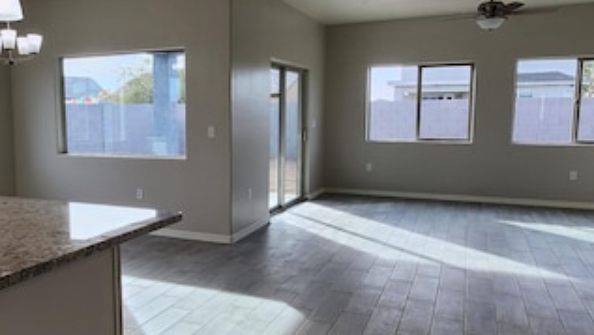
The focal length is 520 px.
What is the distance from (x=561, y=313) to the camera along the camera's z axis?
4.00m

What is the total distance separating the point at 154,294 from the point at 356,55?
5988mm

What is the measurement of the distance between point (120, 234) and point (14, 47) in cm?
344

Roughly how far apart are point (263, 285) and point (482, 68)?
5541 millimetres

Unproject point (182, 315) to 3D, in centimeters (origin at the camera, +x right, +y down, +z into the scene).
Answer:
(-81, 104, 353)

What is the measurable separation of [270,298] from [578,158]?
232 inches

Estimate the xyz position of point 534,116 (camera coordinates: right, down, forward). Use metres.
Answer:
(3.36, -0.74, 8.24)

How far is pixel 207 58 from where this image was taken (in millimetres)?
5364

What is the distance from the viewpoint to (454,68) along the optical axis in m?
8.50

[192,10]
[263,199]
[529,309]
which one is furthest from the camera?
[263,199]

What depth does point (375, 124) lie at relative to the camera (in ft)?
29.2

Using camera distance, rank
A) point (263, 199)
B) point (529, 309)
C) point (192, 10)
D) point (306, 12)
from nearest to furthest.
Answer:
point (529, 309) < point (192, 10) < point (263, 199) < point (306, 12)

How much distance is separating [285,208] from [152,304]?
3933 millimetres

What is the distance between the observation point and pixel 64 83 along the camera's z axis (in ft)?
20.3

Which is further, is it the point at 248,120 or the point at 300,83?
the point at 300,83

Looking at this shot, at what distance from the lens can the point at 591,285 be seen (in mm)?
4670

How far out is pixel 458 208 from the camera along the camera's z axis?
7.89 m

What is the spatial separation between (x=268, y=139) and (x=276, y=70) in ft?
3.80

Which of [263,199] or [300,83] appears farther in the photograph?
[300,83]

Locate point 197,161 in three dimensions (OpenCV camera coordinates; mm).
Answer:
(-1112, -61, 5566)

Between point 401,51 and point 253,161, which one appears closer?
point 253,161

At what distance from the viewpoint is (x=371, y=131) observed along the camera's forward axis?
29.2 feet

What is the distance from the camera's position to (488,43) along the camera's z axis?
8.16 meters
